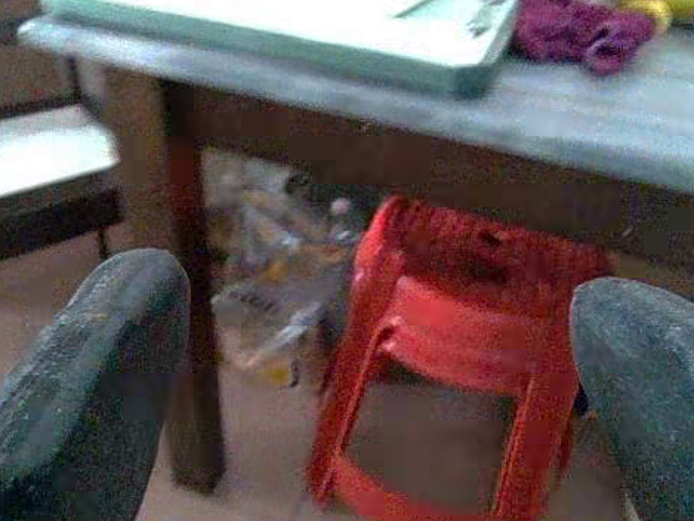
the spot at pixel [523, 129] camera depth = 360 mm.
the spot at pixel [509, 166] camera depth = 386 mm.
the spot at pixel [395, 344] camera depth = 670 mm.
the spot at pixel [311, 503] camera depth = 906 mm.
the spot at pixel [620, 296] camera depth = 89 mm.
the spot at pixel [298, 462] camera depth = 956 mm.
